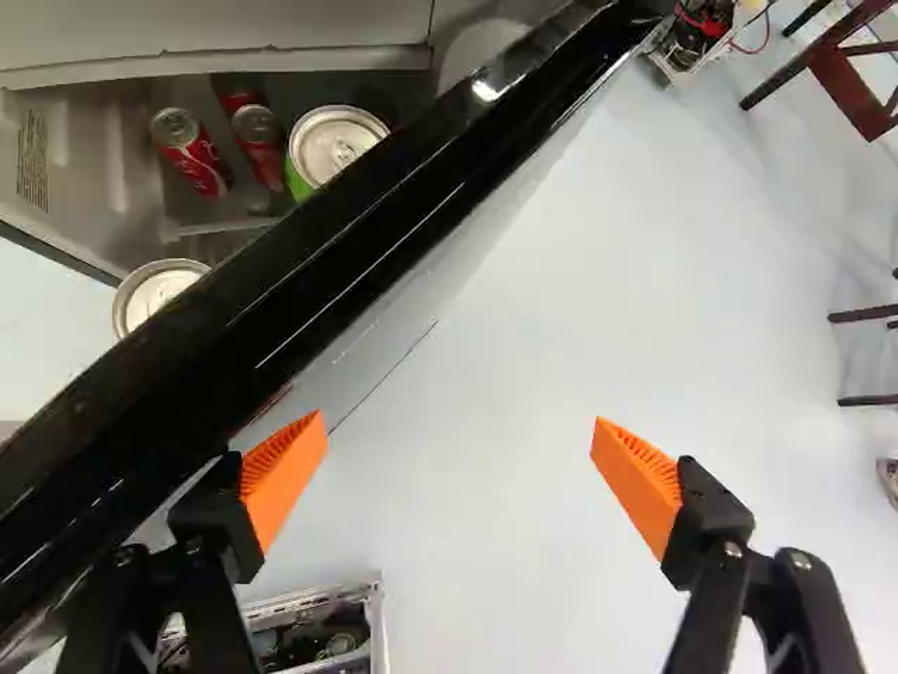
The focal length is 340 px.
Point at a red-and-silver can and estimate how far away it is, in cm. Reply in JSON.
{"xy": [178, 134], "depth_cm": 37.6}
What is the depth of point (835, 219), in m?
1.456
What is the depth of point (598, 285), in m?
1.095
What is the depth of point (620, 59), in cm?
20.1
